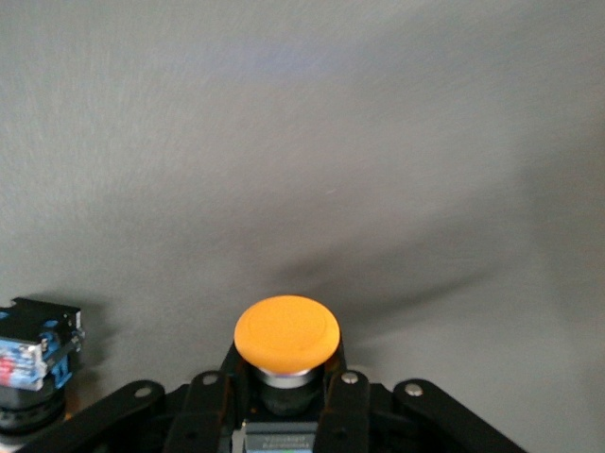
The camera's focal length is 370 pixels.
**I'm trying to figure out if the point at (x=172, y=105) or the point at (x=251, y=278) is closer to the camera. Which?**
The point at (x=172, y=105), by the look of it.

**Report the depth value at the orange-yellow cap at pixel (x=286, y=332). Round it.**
Depth: 14 centimetres.

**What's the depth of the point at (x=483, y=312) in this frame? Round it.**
I'd say 17 centimetres.

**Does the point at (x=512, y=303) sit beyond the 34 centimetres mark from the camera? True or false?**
False

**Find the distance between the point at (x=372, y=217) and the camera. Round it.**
Roughly 16 centimetres.

